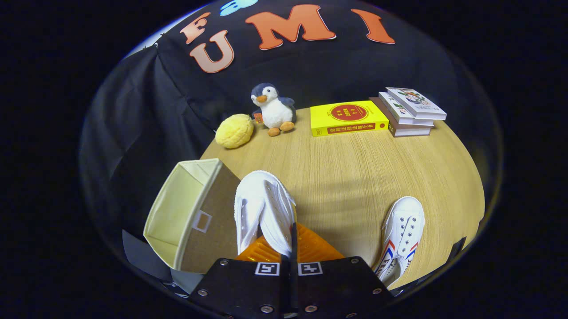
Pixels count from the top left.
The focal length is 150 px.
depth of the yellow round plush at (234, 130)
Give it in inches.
Roughly 19.9 in

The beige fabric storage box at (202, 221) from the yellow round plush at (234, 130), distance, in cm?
Roughly 41.2 cm

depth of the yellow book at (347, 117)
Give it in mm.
Roughly 441 mm

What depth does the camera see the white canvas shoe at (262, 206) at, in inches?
Roughly 4.8 in

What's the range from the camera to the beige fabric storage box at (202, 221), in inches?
Roughly 7.4 in

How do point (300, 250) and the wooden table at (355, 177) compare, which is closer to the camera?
Point (300, 250)

